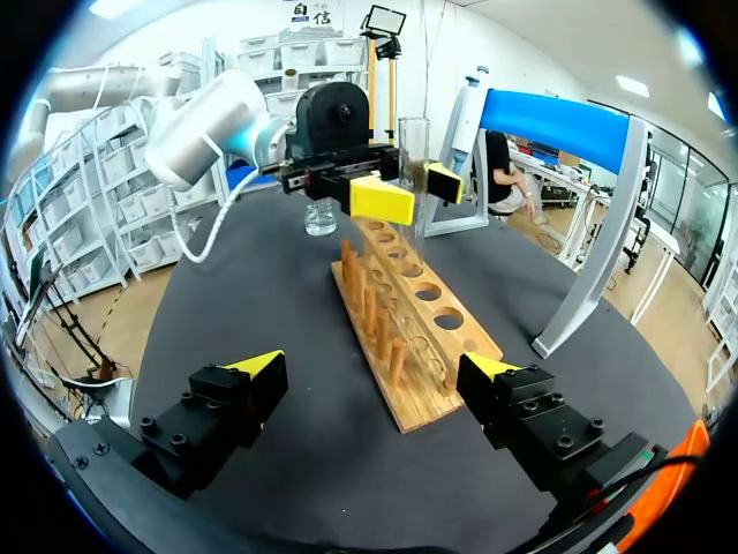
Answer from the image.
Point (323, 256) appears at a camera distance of 38 cm.
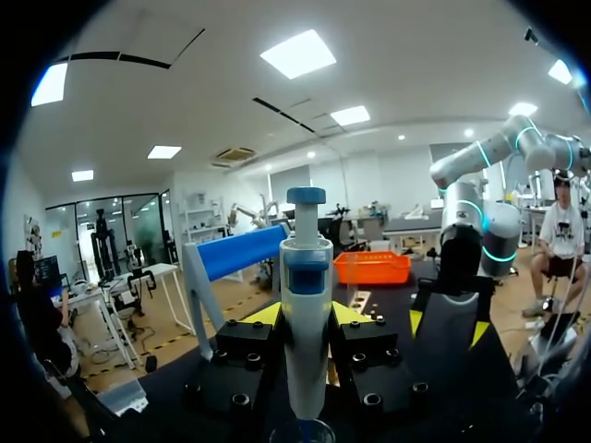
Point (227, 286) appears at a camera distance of 301 cm.
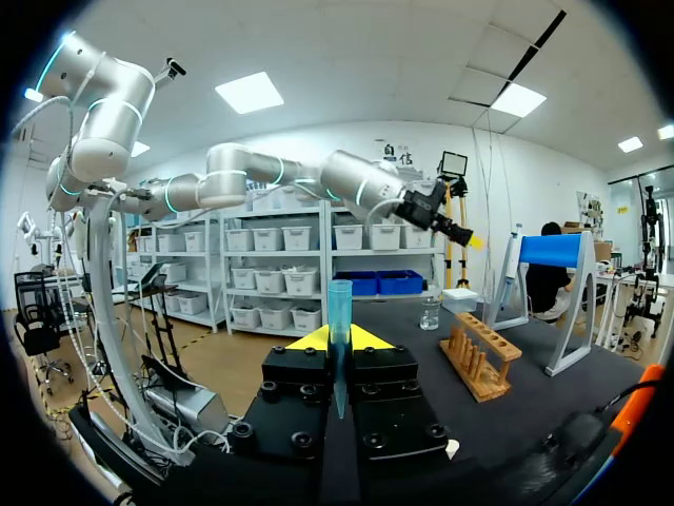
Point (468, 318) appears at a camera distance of 43 cm.
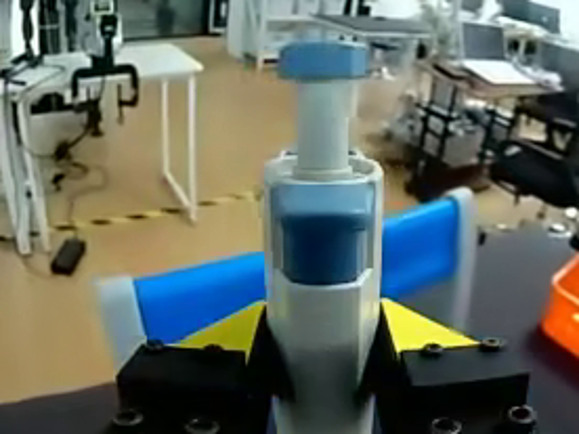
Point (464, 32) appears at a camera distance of 204 cm.
